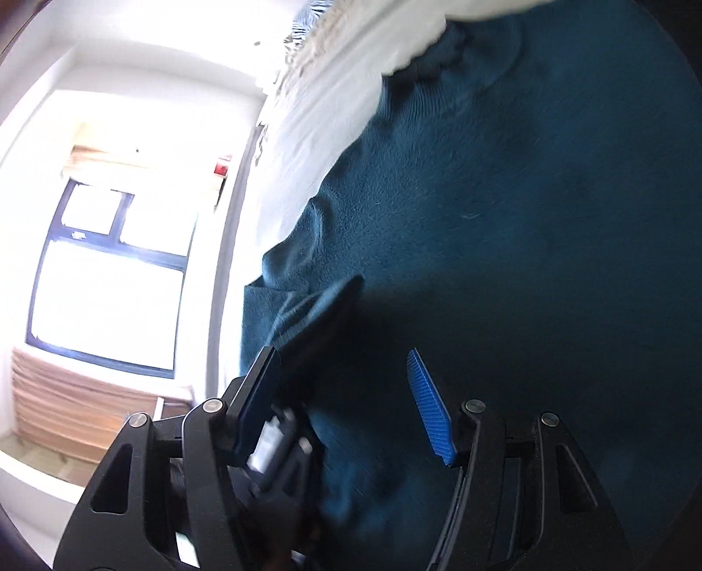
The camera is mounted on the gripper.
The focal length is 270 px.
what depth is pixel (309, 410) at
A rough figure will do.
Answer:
Around 28 centimetres
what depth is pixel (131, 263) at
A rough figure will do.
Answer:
Around 204 centimetres
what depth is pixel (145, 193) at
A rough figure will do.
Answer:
Around 210 centimetres
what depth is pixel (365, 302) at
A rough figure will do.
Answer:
Around 24 centimetres
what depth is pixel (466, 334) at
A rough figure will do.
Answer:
Around 15 centimetres
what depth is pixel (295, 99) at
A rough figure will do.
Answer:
Around 72 centimetres
